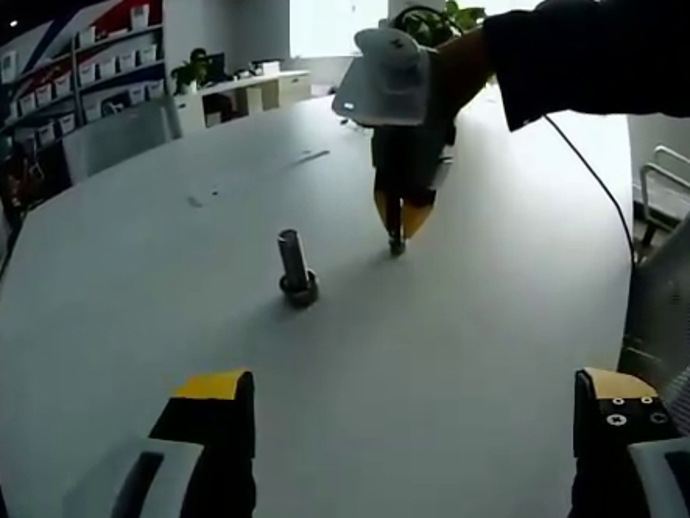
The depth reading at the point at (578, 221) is 37 cm.
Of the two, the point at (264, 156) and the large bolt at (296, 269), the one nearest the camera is the large bolt at (296, 269).
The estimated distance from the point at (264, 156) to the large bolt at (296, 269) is 48 cm.
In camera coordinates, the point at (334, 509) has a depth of 16 cm.
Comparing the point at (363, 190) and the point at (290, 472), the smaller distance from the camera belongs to the point at (290, 472).
